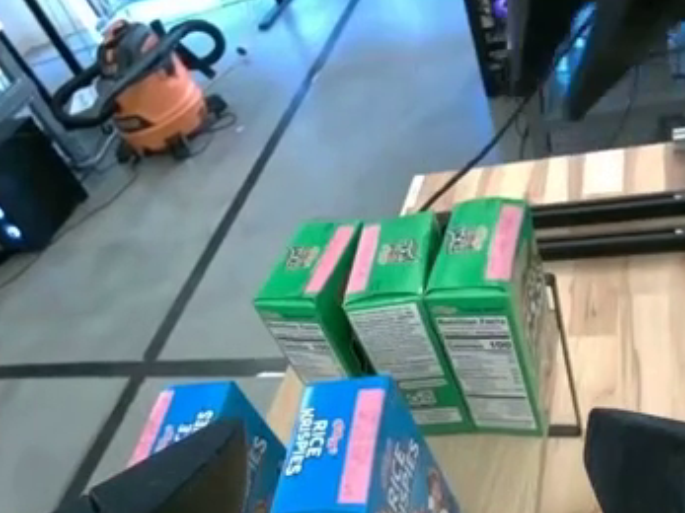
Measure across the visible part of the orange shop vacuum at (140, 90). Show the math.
True span: about 74.4 cm
Edges: (60, 90), (200, 90)
Span in pixels = 200 - 60 = 140 px
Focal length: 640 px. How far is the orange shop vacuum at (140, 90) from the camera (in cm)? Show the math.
Depth = focal length * true span / span in pixels = 640 * 74.4 / 140 = 340.1 cm
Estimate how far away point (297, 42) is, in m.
3.814
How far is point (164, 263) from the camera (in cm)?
264.5
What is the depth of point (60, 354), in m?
2.464
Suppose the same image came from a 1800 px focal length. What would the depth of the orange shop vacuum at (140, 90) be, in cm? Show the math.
Depth = focal length * true span / span in pixels = 1800 * 74.4 / 140 = 956.6 cm
